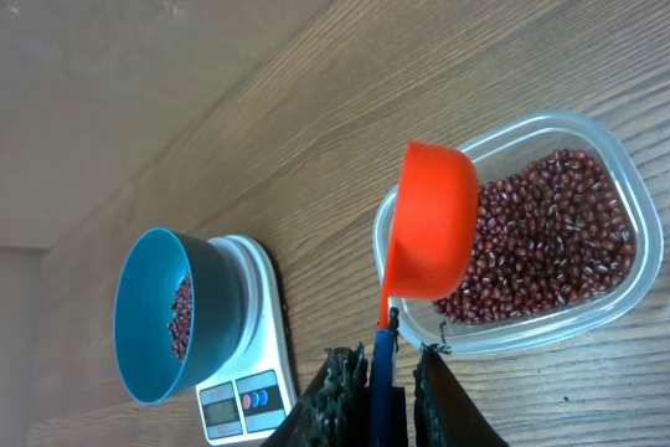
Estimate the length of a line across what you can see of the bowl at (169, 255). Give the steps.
Actual size ≈ 14.1 cm
Opposite edges: (178, 234), (178, 392)
Size in pixels = 392 − 234 = 158 px
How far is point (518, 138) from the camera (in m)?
0.232
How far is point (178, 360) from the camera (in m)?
0.442
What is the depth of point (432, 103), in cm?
35.4
